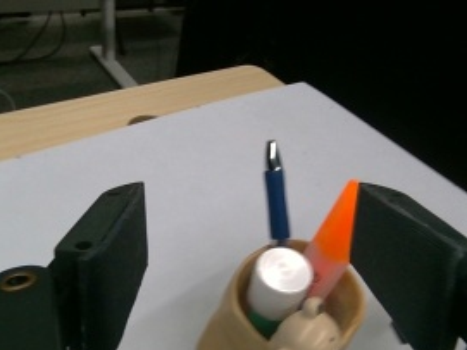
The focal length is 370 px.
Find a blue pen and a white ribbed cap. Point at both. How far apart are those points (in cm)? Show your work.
Blue pen: at (274, 171), depth ≈ 19.8 cm
White ribbed cap: at (280, 281), depth ≈ 16.5 cm
Gap in the image plane ≈ 5.2 cm
Depth gap = 19.8 - 16.5 = 3.3 cm
Distance = √(gap in the image plane² + depth gap²) = √(5.2² + 3.3²) = 6.2 cm
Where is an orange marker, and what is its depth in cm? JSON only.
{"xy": [328, 247], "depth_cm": 19.7}
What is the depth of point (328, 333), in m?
0.156
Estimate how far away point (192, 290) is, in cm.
27.2
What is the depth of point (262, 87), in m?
0.544
